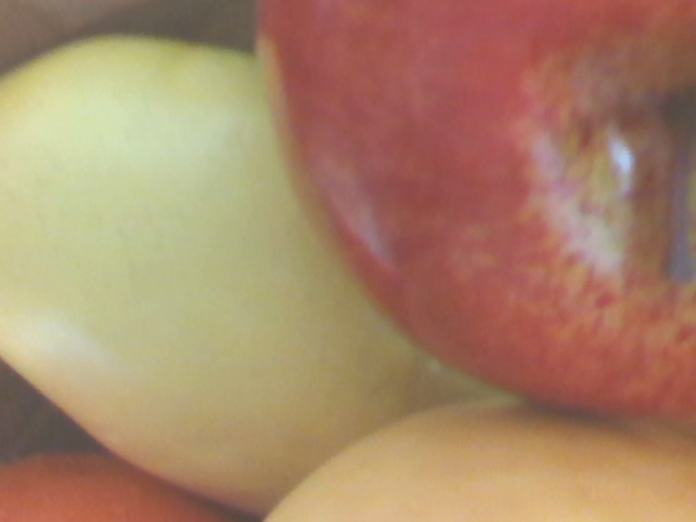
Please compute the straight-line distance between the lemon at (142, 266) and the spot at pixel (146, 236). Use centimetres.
0.4 cm
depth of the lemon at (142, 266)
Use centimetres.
13.5 cm
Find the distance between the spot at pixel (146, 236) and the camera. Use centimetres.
13.4 cm
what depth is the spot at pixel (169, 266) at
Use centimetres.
13.5 cm
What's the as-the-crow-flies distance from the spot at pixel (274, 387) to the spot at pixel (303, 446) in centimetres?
0.9 cm
